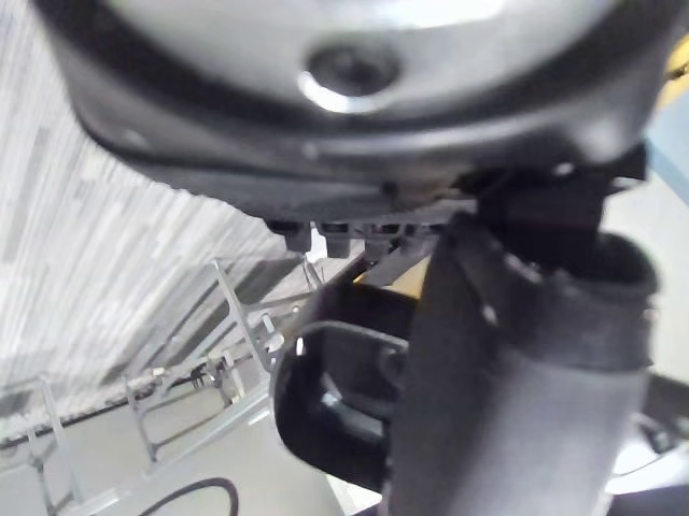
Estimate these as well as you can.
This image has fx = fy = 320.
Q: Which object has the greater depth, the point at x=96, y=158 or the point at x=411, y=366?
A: the point at x=96, y=158
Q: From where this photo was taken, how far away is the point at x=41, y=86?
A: 0.702 meters
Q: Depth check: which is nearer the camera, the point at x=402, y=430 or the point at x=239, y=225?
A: the point at x=402, y=430
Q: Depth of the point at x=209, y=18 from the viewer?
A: 0.039 meters
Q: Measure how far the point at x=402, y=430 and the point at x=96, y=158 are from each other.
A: 1.190 meters
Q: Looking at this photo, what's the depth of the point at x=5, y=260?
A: 1.044 meters
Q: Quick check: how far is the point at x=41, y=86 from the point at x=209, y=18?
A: 1.042 meters
